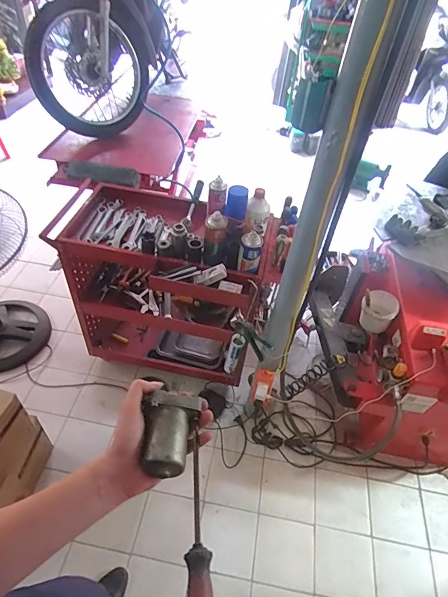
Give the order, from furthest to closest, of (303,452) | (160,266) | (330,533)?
(303,452) → (330,533) → (160,266)

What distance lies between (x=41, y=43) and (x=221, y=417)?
144.8 cm

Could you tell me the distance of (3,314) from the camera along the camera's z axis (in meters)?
1.62

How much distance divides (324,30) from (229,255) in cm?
194.8

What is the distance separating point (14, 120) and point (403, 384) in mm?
2606

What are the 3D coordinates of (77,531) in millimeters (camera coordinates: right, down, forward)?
(-157, 250, 413)

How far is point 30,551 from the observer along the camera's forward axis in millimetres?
391

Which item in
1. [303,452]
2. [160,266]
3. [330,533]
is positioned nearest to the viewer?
[160,266]

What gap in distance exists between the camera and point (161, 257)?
1.18 meters

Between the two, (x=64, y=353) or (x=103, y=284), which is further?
(x=64, y=353)

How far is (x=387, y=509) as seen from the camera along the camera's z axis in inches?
54.28

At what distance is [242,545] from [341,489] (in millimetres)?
409

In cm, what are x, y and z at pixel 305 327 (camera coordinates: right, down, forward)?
(37.2, 13.4, 176.6)

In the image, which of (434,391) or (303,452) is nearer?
(434,391)

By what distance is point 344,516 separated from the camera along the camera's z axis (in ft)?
4.43

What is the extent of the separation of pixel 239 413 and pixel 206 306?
456 millimetres

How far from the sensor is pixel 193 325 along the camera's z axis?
1426mm

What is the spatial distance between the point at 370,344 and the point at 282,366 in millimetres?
386

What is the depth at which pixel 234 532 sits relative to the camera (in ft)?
4.22

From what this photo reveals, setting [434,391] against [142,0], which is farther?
[142,0]

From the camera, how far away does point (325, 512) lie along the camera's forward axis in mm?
1350

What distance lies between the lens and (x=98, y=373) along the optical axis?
62.65 inches

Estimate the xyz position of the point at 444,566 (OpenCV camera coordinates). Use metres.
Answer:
(0.715, 0.871, 1.254)
